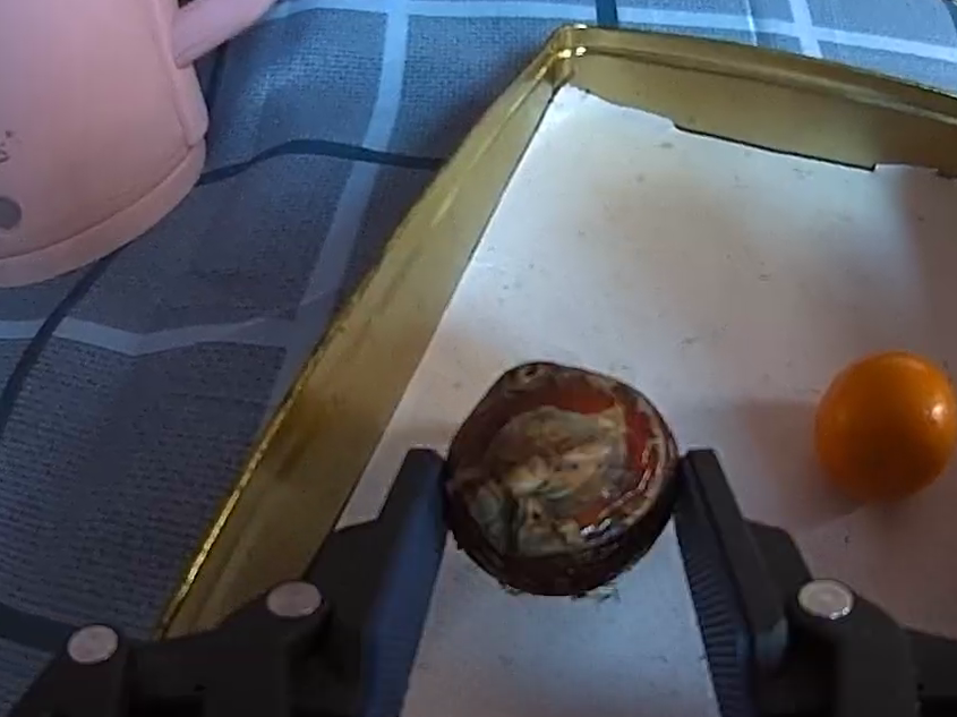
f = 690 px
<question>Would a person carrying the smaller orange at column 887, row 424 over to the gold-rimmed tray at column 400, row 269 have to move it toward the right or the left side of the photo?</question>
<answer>left</answer>
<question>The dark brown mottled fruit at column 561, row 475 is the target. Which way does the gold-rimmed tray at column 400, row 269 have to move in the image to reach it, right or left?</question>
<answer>right</answer>
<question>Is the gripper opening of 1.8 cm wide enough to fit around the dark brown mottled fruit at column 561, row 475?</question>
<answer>no</answer>
